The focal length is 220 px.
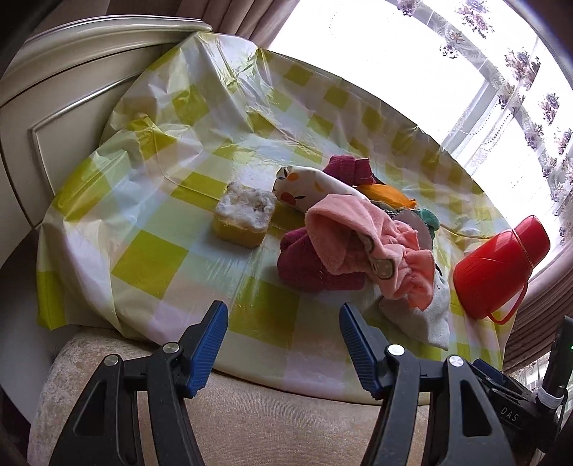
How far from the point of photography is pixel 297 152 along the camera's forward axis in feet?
1.283

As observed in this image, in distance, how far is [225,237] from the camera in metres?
0.210

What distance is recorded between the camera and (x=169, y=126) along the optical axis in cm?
23.3

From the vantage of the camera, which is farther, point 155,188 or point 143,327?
point 155,188

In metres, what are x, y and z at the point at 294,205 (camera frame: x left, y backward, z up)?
(-0.015, -0.262, 0.049)

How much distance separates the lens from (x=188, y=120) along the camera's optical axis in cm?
26.3

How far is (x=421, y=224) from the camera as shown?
0.230 meters

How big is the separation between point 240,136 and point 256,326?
1.034 ft

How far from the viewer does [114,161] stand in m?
0.155

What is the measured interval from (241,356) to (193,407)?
57 millimetres

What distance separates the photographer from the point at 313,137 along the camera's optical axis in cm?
44.2

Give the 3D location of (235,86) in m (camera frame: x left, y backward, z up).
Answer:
(0.085, -0.317, 0.291)

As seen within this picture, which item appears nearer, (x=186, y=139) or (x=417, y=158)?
(x=186, y=139)

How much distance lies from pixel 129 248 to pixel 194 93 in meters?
0.244

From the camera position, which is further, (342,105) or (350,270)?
(342,105)

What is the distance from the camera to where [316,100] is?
452mm

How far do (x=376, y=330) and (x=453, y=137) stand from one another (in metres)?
0.845

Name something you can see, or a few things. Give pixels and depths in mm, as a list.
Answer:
- sponge (245, 218): 205 mm
